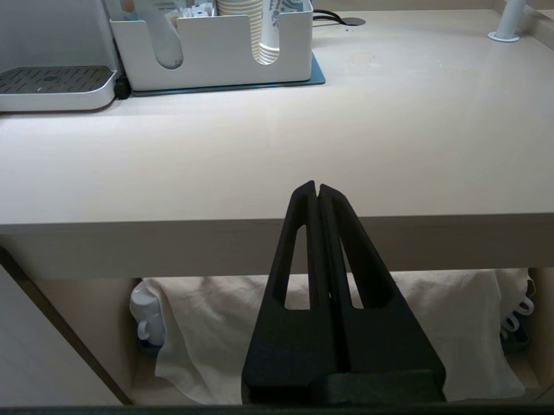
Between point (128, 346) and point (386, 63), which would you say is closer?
point (386, 63)

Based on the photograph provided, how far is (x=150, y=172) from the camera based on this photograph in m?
0.43

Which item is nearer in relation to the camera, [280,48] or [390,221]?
[390,221]

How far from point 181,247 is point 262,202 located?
9.9 centimetres

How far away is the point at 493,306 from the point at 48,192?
0.71m

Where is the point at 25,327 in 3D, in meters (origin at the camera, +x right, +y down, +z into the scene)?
(-0.332, 0.158, 0.496)

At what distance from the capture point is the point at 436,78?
0.59 metres

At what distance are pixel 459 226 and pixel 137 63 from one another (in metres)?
0.47

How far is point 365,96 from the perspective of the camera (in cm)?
55.2

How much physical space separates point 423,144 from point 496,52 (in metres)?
0.37

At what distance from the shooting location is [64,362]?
0.57 metres

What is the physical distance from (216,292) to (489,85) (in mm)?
572

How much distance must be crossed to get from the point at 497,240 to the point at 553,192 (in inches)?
2.99

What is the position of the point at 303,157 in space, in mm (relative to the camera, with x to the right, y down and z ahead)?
(31, -58, 443)

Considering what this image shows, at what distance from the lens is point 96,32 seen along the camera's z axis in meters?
0.55

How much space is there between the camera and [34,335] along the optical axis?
51.1cm

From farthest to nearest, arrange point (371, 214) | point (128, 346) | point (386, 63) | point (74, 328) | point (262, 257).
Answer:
point (128, 346) → point (386, 63) → point (74, 328) → point (262, 257) → point (371, 214)

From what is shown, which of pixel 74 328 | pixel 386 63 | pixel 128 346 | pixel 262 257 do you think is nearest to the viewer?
pixel 262 257

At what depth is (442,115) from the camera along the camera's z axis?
1.664 feet

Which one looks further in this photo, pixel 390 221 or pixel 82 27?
pixel 82 27

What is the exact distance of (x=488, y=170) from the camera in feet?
1.36

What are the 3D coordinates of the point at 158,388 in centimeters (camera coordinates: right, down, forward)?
(-23.4, 35.8, 73.6)

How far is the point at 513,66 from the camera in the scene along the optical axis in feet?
2.04
